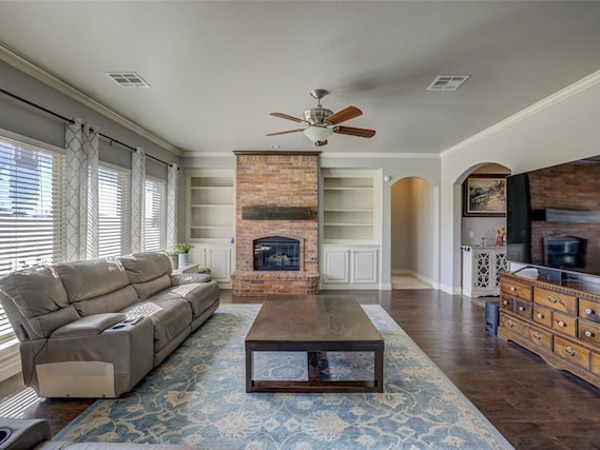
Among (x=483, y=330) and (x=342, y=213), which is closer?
(x=483, y=330)

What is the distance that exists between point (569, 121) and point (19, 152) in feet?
17.9

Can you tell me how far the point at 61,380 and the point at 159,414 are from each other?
0.83m

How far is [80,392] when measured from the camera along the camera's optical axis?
2256 millimetres

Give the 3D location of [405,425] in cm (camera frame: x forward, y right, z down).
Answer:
(196, 70, 132)

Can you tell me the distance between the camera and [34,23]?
7.24 ft

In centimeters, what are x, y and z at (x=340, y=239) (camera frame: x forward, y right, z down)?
(668, 90, 33)

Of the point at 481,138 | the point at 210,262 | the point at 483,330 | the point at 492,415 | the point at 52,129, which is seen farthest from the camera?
the point at 210,262

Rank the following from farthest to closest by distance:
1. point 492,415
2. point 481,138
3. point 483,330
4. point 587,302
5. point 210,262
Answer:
1. point 210,262
2. point 481,138
3. point 483,330
4. point 587,302
5. point 492,415

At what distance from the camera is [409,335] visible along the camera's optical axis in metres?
3.56

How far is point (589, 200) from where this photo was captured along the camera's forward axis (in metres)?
2.63

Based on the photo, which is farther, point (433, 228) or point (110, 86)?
point (433, 228)

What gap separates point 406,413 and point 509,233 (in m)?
2.65

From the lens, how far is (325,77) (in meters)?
2.88

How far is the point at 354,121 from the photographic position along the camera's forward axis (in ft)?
13.6

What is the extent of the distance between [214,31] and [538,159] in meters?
3.74

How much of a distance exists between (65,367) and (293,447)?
1.79 meters

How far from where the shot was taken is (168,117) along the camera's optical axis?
13.7 feet

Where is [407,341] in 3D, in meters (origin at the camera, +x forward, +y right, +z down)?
(3.34, 1.21, 1.32)

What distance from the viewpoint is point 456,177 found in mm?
5438

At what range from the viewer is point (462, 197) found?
5973mm

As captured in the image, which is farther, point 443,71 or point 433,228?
point 433,228

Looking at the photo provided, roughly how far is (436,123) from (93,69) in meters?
4.13
